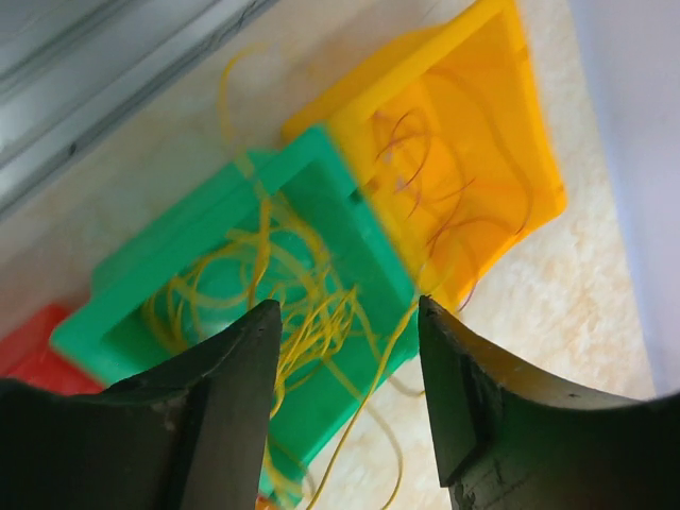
- What is the depth value of point column 288, row 247?
(1) 5.9 inches
(2) 9.9 inches
- 2
- What is the depth value of point column 284, row 125?
(1) 5.5 inches
(2) 9.1 inches
(3) 15.1 inches
- 2
- What is the depth value of point column 325, row 376?
(1) 10.8 inches
(2) 17.1 inches
- 1
